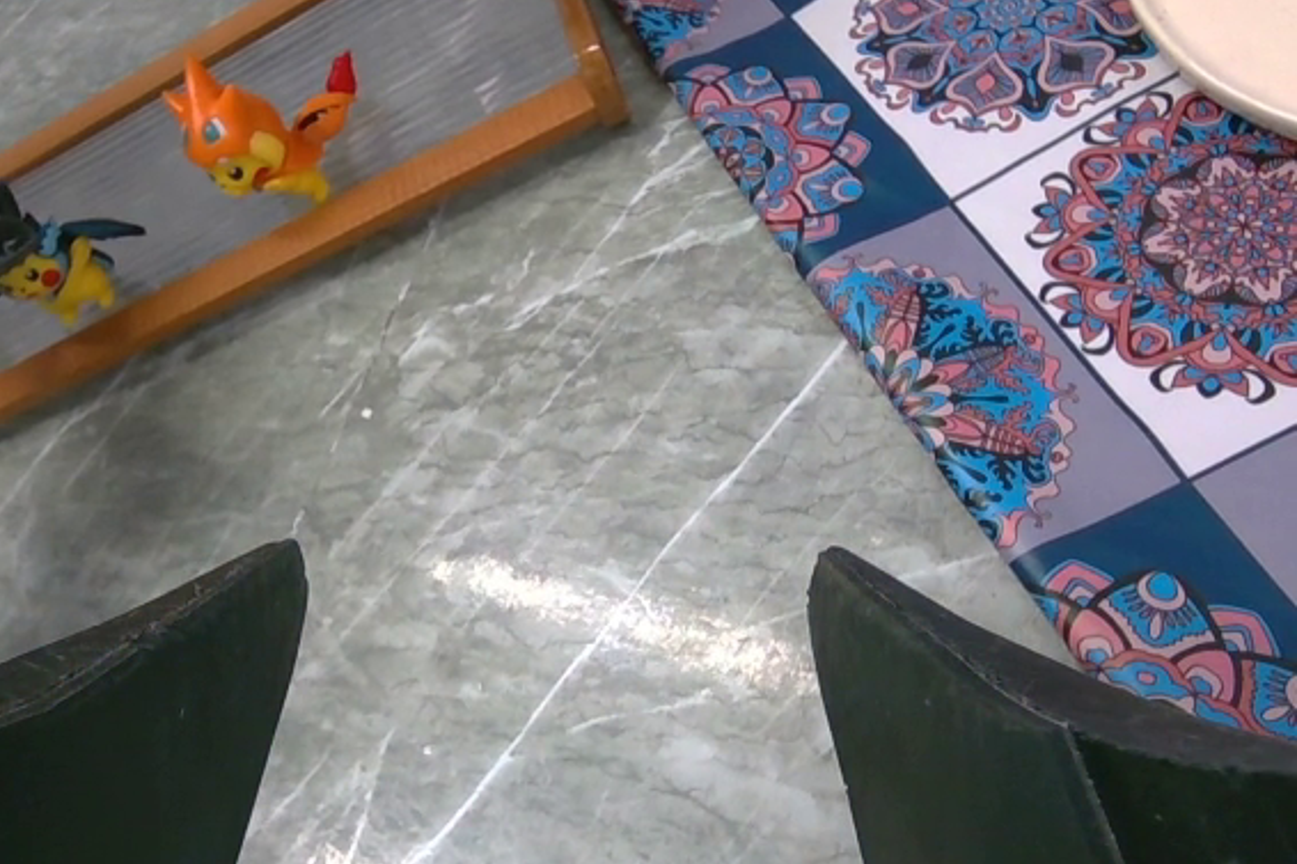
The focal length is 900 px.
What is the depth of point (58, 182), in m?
0.50
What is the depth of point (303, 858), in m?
0.30
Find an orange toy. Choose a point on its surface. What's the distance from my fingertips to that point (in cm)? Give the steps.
Where the fingertips would meet: at (549, 568), depth ≈ 14.9 cm
Orange toy: at (239, 140), depth ≈ 34.7 cm
Ahead = object depth - fingertip depth = 34.7 - 14.9 = 19.8 cm
Right of the fingertips ≈ -12.7 cm
Down from the fingertips ≈ -14.1 cm
Straight-line distance = √(ahead² + right² + down²) = √(19.8² + (-12.7)² + (-14.1)²) = 27.4 cm
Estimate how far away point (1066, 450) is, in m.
0.25
